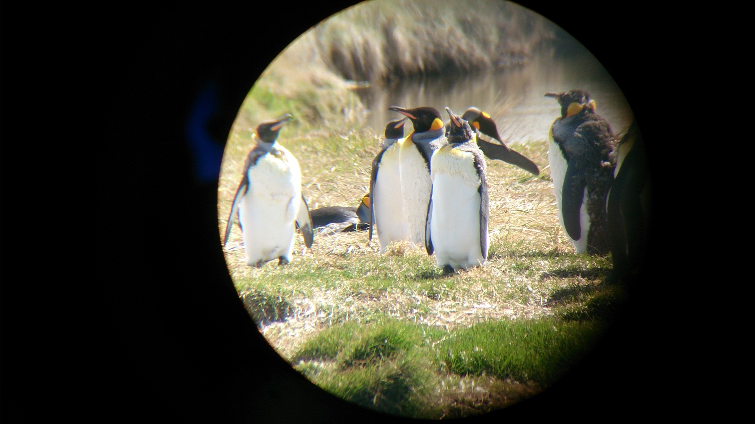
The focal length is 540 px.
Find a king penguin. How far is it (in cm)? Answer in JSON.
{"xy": [629, 207], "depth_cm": 282.1}
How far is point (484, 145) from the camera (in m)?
3.163
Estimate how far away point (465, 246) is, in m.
3.215
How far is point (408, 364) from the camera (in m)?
2.658
